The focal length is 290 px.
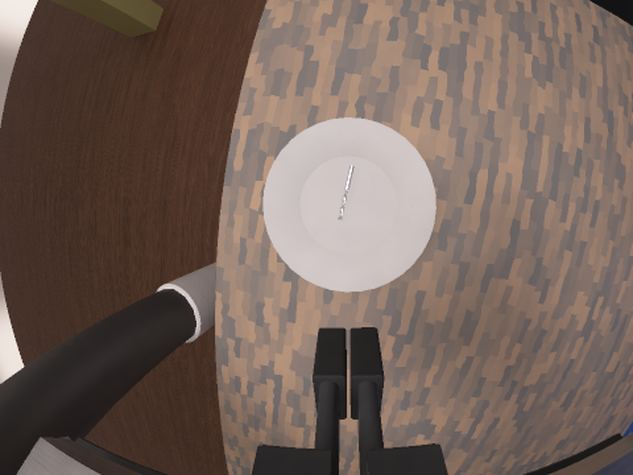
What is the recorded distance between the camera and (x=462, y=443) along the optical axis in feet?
1.070

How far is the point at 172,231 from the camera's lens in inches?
52.03

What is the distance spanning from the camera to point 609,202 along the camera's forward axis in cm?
23.2

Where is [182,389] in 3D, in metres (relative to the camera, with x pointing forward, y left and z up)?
(1.499, 0.835, -0.906)

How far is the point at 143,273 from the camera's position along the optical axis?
1419mm

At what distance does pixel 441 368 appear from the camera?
1.042ft

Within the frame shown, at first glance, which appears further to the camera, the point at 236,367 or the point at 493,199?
the point at 236,367

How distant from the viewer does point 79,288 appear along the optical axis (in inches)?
64.66

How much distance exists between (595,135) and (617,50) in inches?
6.29

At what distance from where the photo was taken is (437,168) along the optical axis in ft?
0.941

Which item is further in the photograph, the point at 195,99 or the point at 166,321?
the point at 195,99

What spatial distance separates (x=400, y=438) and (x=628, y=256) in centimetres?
41.8

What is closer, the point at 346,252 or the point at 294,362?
the point at 346,252

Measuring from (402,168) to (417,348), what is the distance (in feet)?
0.694

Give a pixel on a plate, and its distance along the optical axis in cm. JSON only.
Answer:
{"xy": [372, 205], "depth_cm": 30.6}

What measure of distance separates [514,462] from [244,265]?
541mm

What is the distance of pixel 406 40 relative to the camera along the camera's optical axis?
0.890 ft

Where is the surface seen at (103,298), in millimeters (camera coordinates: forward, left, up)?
(1567, 1415, -393)
